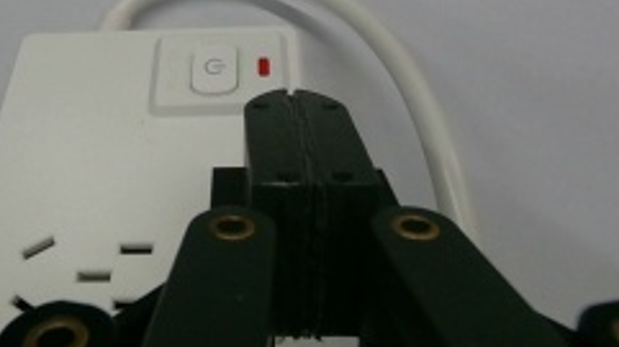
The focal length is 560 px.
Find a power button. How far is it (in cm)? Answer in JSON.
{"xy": [214, 78], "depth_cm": 15.4}
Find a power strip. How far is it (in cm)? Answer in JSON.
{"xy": [122, 122], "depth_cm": 15.0}
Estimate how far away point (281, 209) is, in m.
0.075
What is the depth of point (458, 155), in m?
0.168
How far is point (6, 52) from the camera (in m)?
0.199
